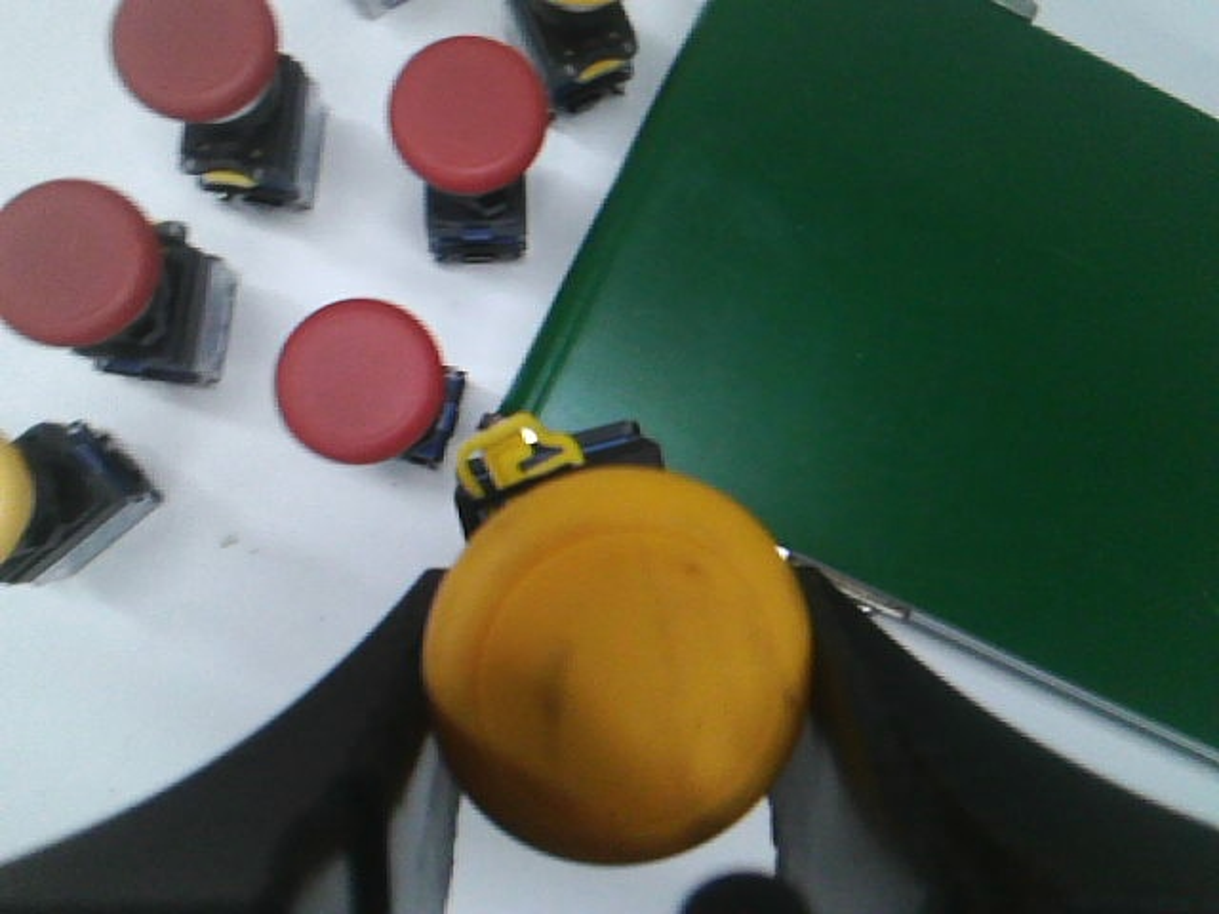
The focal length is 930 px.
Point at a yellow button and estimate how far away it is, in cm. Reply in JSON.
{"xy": [614, 657], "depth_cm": 9.1}
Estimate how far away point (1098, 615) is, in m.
0.230
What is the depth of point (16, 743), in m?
0.267
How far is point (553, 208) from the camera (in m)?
0.296
